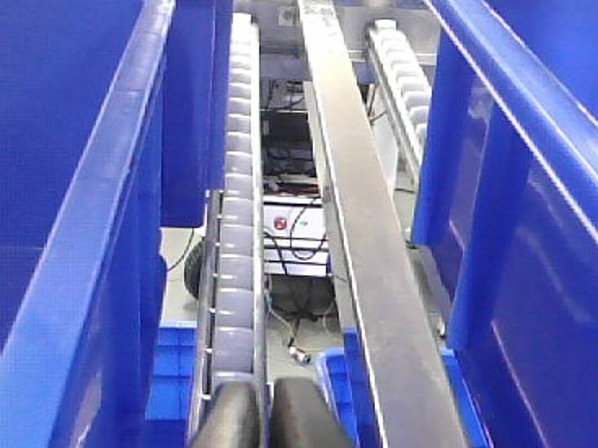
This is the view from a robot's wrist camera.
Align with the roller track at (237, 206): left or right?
left
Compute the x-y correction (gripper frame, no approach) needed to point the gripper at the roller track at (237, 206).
left 1.6cm, down 11.7cm
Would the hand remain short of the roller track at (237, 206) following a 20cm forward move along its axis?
yes
